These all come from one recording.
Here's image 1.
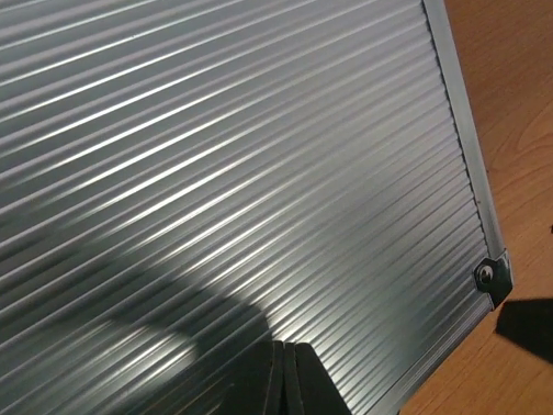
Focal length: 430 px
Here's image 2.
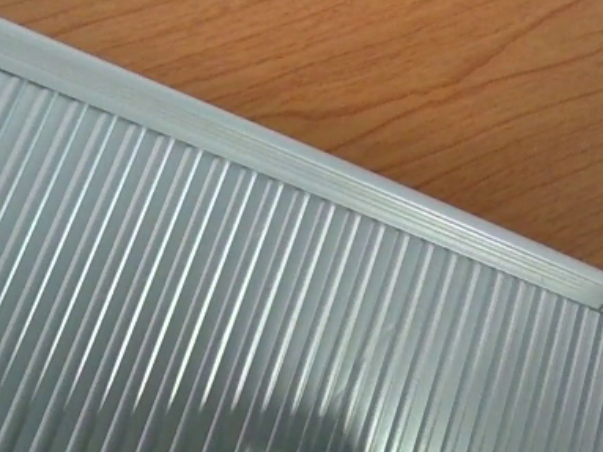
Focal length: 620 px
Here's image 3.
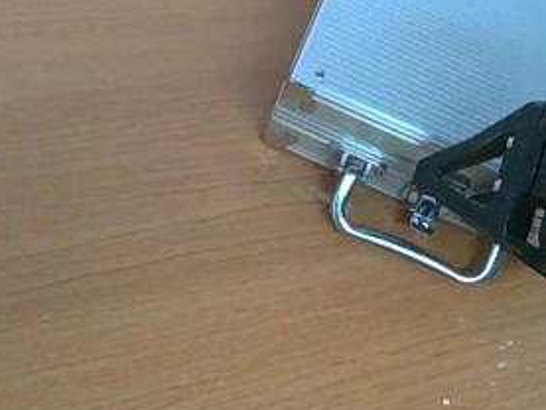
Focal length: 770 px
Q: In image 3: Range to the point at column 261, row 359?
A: about 39.9 cm
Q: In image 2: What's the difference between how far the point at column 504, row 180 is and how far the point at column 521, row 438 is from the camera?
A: about 7.7 cm
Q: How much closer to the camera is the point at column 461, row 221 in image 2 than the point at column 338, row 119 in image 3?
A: 30.0 cm
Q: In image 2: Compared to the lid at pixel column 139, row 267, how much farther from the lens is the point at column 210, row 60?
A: about 6.6 cm
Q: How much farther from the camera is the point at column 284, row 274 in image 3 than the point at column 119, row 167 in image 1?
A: 34.4 cm
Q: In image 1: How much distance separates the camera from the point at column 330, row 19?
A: about 10.7 cm
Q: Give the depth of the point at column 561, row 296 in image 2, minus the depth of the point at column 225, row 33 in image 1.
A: 2.8 cm
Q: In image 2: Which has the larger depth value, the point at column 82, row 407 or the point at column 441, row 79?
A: the point at column 441, row 79
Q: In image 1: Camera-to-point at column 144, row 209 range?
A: about 8.2 cm
